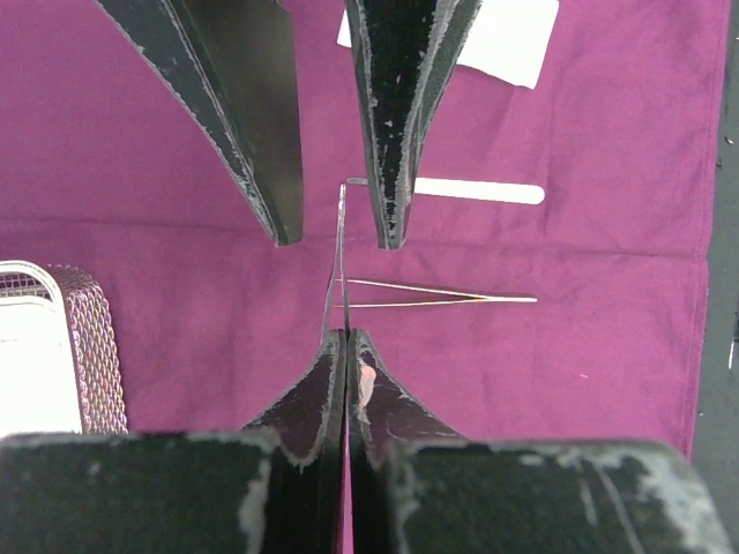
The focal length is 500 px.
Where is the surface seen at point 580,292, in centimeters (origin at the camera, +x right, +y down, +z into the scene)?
(13.5, 1.0, 32.4)

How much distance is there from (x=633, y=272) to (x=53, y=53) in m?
0.404

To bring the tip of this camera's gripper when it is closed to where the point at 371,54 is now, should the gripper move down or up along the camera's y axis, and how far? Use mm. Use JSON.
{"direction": "up", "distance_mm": 56}

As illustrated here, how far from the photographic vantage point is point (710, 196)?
0.317 m

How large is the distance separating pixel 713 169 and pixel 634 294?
0.091 m

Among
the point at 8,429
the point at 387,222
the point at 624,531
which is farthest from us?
the point at 8,429

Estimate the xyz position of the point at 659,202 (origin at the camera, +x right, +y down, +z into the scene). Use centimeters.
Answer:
(18.3, -4.7, 31.9)

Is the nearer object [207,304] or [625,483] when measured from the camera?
[625,483]

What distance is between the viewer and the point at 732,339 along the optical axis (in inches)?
12.75

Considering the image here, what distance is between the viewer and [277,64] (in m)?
0.118

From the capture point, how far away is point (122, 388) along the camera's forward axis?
336 mm

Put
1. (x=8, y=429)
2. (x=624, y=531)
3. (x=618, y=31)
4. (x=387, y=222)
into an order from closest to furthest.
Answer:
1. (x=624, y=531)
2. (x=387, y=222)
3. (x=618, y=31)
4. (x=8, y=429)

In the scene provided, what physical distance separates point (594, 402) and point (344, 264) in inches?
7.32

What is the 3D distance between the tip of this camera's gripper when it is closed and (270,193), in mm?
53

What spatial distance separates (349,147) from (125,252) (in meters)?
0.165

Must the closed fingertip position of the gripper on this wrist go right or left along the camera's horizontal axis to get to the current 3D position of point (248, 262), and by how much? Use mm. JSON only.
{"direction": "left", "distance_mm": 73}

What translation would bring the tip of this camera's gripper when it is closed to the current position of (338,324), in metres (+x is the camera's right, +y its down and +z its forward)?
(-0.014, 0.013, 0.180)

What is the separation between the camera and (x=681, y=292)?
0.321m

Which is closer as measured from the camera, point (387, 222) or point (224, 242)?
point (387, 222)

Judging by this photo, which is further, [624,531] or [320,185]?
[320,185]

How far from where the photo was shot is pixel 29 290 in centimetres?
28.1

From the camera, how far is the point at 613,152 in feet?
1.041

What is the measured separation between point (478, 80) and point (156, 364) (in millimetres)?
282

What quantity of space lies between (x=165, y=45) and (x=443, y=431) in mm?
81

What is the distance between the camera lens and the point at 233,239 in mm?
326

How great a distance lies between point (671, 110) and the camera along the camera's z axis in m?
0.314

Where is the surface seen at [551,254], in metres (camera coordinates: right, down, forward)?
(0.116, -0.014, 0.322)
